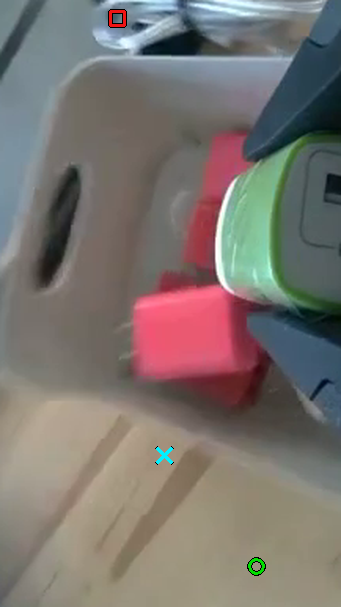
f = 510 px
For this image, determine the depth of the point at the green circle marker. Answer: about 23.5 cm
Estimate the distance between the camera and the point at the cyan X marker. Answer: about 26.3 cm
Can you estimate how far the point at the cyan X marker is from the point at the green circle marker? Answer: about 6.6 cm
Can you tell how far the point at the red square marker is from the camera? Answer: about 26.2 cm
